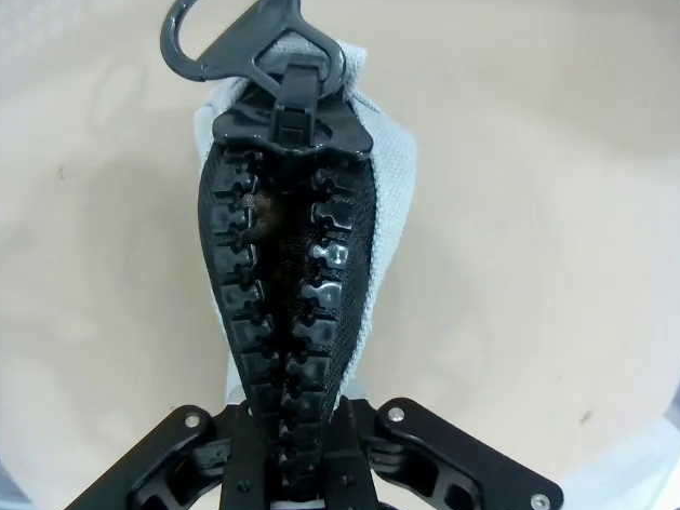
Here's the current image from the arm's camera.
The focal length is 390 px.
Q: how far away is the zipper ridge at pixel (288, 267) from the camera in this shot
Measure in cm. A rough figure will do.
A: 9cm
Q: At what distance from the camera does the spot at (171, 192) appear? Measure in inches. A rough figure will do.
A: 8in
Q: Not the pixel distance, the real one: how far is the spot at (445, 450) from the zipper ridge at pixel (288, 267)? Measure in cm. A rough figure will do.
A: 6cm
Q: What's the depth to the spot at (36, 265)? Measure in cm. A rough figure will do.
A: 21cm
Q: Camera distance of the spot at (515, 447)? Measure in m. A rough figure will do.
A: 0.21m
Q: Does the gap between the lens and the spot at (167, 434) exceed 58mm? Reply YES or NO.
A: YES
